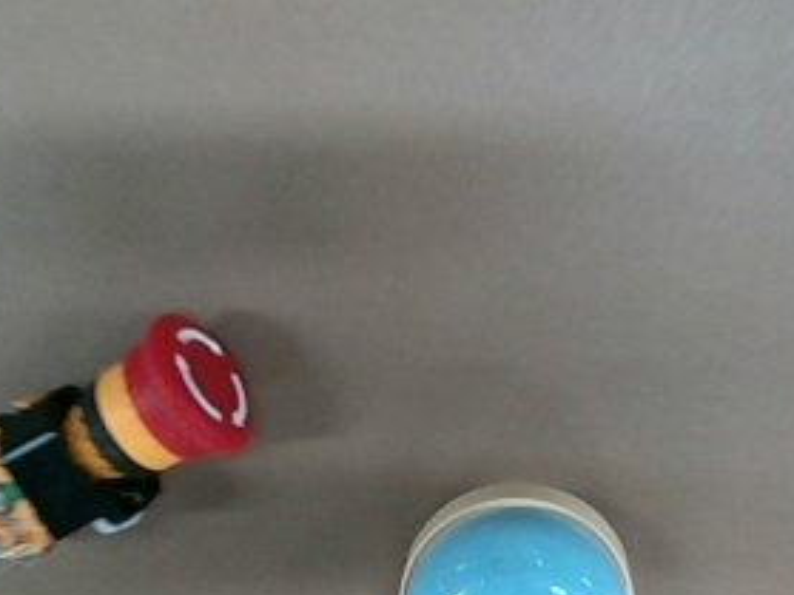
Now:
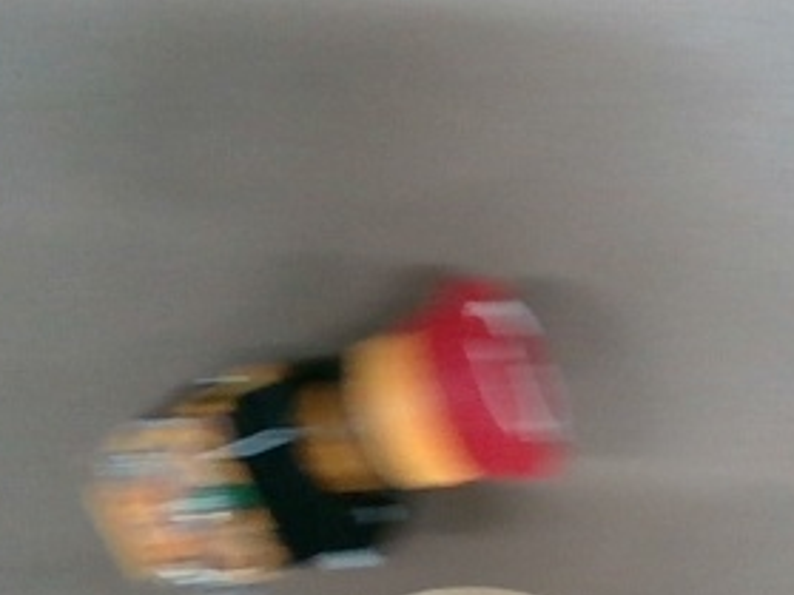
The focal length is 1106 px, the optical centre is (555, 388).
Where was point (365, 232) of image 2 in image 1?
[114, 288]
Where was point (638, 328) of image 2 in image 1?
[322, 340]
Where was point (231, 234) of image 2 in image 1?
[17, 300]
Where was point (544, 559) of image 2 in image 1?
[281, 521]
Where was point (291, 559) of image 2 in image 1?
[70, 528]
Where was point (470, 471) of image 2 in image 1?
[191, 454]
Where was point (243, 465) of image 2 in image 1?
[26, 462]
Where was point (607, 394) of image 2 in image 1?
[307, 390]
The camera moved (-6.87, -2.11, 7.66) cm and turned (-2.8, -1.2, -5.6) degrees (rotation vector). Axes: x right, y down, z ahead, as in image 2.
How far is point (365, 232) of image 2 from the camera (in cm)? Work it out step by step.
In image 1: (114, 288)
Lens distortion: small
Without the rotation = (114, 288) rotated by (2.8, 1.2, 5.6) degrees = (152, 193)
Shift in x = 152 - 365 = -213 px
Pixels from centre = 152 - 555 = -403 px
Depth = (focal length · move right - pixels from centre · move ahead) / shift = (1106 · (-6.87) - (-403) · 7.66) / (-213) = (-7598.22 - (-3086.98)) / (-213) = -4511.24 / (-213) = 21.2 cm
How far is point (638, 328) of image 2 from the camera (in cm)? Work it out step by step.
In image 1: (322, 340)
Lens distortion: small
Without the rotation = (322, 340) rotated by (2.8, 1.2, 5.6) degrees = (354, 265)
Shift in x = 354 - 638 = -284 px
Pixels from centre = 354 - 555 = -201 px
Depth = (focal length · move right - pixels from centre · move ahead) / shift = (1106 · (-6.87) - (-201) · 7.66) / (-284) = (-7598.22 - (-1539.66)) / (-284) = -6058.56 / (-284) = 21.3 cm
